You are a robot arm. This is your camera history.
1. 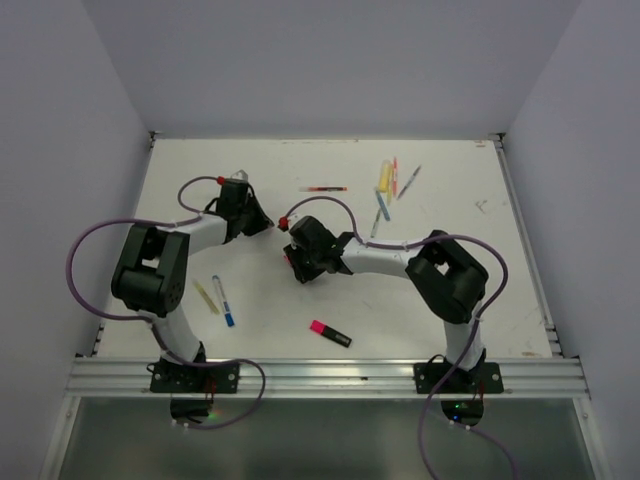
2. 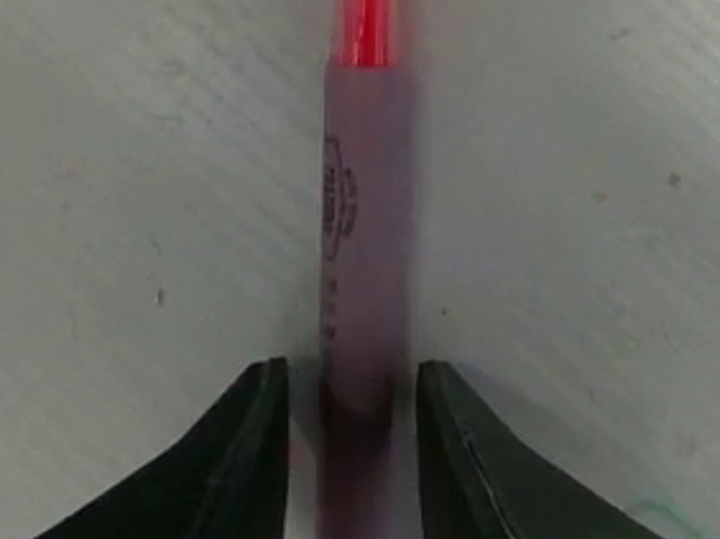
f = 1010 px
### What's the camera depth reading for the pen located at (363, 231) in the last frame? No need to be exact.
The pen located at (363, 231) in the last frame has a depth from the camera of 14 cm.

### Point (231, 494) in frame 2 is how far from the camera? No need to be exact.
The depth of point (231, 494) in frame 2 is 10 cm.

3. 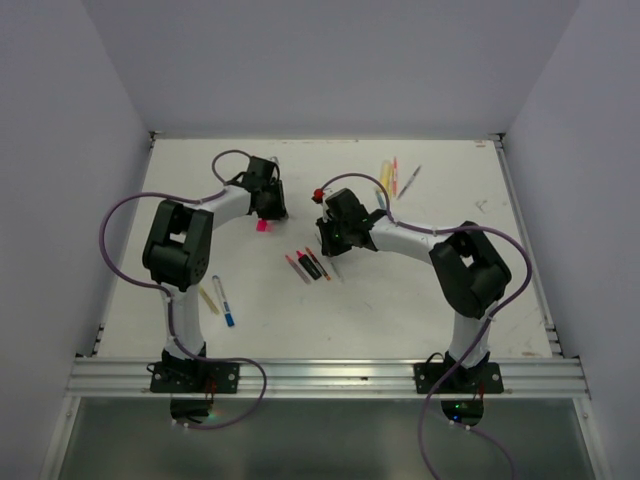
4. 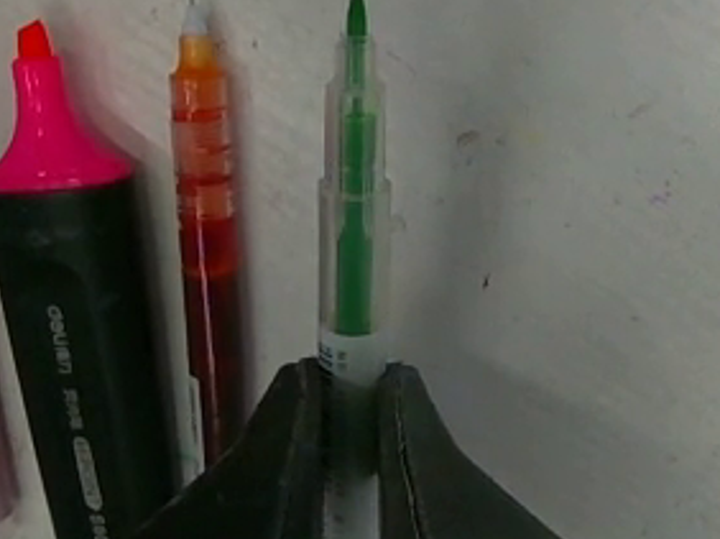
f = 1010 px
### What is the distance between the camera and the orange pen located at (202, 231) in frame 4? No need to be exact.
The orange pen located at (202, 231) in frame 4 lies at roughly 17 cm from the camera.

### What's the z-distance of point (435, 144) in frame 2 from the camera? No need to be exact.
Measured from the camera, point (435, 144) in frame 2 is 14 cm away.

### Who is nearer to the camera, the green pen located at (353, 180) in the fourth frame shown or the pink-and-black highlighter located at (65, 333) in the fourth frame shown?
The green pen located at (353, 180) in the fourth frame shown and the pink-and-black highlighter located at (65, 333) in the fourth frame shown differ in depth, and the closer of them is the green pen.

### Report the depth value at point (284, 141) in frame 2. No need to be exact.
Point (284, 141) in frame 2 sits 15 cm from the camera.

